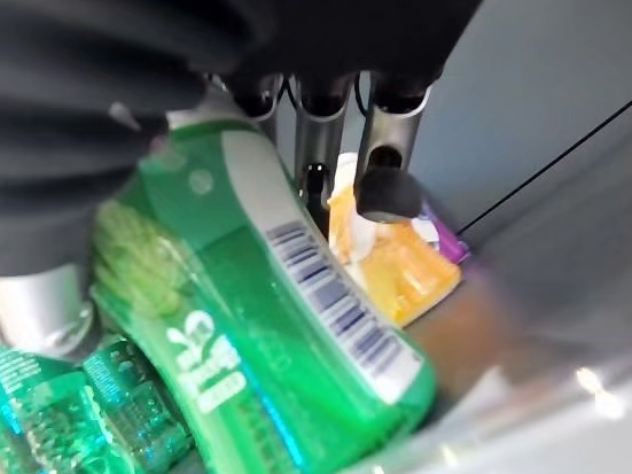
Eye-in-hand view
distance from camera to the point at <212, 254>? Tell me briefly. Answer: Measured from the camera, the point at <212, 254> is 68 mm away.
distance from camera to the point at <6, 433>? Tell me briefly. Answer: Measured from the camera, the point at <6, 433> is 157 mm away.
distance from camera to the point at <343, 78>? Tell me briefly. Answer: Measured from the camera, the point at <343, 78> is 107 mm away.
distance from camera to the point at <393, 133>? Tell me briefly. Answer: Measured from the camera, the point at <393, 133> is 114 mm away.
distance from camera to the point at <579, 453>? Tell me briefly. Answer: Measured from the camera, the point at <579, 453> is 59 mm away.
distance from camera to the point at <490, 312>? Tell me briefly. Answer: Measured from the camera, the point at <490, 312> is 106 mm away.
